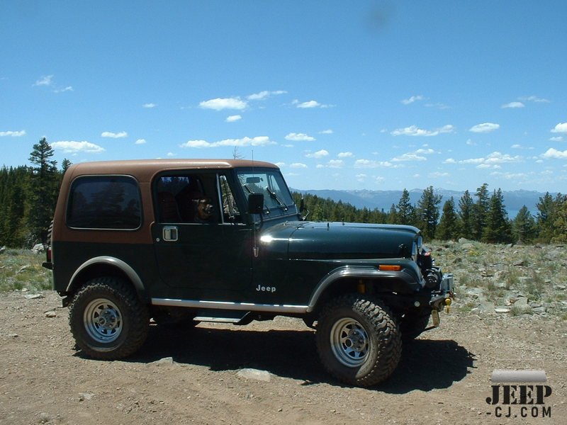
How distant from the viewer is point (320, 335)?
5605 mm

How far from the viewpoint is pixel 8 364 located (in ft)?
20.5

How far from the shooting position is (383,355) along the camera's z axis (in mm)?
5277

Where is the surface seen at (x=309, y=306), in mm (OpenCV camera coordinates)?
(267, 970, 5535)

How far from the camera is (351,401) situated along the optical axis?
16.5 feet

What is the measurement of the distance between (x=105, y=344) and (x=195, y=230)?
186 centimetres

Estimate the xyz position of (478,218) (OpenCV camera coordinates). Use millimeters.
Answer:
(28039, 868, 77250)

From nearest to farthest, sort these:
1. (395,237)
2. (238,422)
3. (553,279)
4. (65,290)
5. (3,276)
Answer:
(238,422), (395,237), (65,290), (553,279), (3,276)

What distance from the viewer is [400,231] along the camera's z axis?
19.2ft

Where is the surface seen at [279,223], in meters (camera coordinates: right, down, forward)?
(-0.05, 0.13, 6.44)

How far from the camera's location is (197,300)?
6.07 metres

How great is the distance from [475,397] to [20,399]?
4.33 m

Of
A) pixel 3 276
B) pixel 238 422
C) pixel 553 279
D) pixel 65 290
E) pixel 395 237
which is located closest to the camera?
pixel 238 422

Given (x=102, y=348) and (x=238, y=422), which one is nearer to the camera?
(x=238, y=422)

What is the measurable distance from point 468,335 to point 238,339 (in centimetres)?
314

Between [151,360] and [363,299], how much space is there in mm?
2801

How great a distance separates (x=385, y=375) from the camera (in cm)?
531

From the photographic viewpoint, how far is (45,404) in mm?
4984

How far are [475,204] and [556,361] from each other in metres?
76.7

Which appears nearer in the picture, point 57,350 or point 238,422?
point 238,422

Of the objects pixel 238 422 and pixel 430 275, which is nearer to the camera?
pixel 238 422

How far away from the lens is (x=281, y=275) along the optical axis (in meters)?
5.71

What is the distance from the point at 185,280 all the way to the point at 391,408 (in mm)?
2638
